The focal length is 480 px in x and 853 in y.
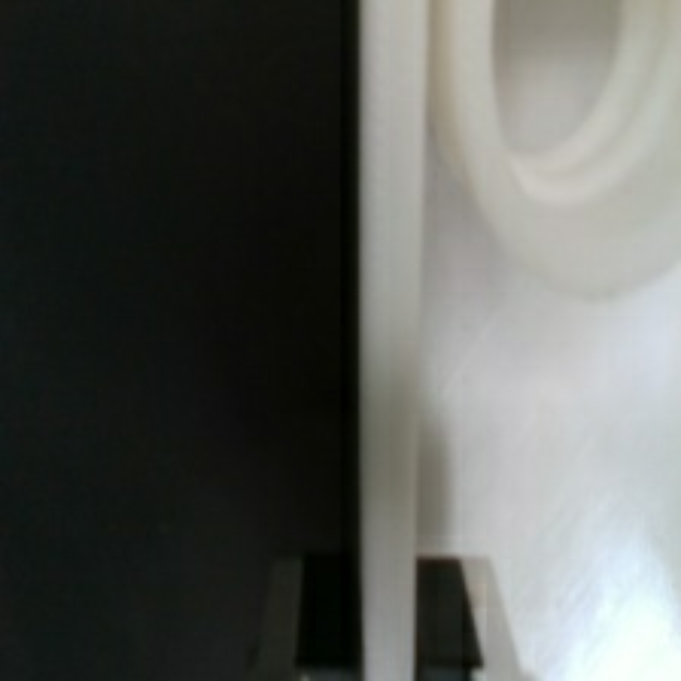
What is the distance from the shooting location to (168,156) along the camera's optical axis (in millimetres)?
80

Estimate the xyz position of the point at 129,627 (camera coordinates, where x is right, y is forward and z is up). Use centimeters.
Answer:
(-4.4, 9.7, -3.3)

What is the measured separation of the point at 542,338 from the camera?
8.2 cm

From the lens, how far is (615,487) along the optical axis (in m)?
0.087

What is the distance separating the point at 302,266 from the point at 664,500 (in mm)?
69

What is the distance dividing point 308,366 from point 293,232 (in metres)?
0.014

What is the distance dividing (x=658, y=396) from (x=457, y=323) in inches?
1.41

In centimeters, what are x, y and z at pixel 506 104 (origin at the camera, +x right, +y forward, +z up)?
(2.5, 7.4, 2.0)

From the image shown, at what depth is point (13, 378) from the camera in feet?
0.293

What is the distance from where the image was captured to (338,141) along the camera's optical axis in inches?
2.73

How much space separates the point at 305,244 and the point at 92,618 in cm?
6.2

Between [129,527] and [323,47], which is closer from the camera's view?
[323,47]

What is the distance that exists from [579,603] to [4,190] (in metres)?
0.110

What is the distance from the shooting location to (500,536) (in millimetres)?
86

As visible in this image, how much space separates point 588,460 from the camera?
0.283ft

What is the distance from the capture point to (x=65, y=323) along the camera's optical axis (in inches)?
3.43

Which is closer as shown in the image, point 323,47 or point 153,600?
point 323,47

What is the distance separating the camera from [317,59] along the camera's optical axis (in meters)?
0.072

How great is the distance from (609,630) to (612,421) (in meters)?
0.024

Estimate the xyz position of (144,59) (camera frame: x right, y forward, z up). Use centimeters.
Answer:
(-3.2, 7.7, 2.5)
